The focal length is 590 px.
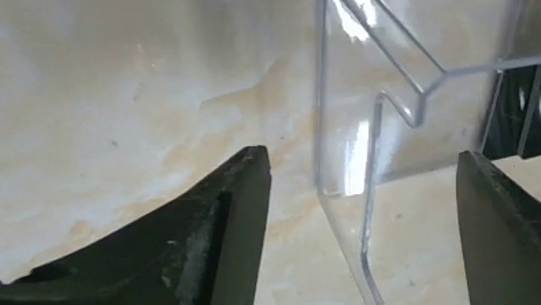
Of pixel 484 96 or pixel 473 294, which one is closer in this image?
pixel 473 294

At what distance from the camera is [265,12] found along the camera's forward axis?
0.534 feet

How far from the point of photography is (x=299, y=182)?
0.685 ft

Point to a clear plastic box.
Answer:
(371, 56)

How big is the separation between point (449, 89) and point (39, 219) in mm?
137

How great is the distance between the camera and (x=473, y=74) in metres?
0.20

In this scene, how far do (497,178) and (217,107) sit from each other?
0.09 metres

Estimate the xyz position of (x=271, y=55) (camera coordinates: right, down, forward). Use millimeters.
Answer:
(1, -28, 172)

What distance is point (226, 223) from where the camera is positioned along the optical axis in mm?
109

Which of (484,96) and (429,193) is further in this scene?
(429,193)

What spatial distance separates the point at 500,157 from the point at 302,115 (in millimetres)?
86

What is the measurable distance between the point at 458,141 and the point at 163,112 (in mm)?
110

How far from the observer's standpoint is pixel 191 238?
0.305 ft

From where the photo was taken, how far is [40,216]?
188mm

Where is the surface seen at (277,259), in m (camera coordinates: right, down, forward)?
(0.004, 0.040, 0.232)

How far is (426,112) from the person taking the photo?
20.4 centimetres

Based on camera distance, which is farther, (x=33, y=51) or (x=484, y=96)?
(x=484, y=96)

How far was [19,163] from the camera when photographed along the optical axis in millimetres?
174
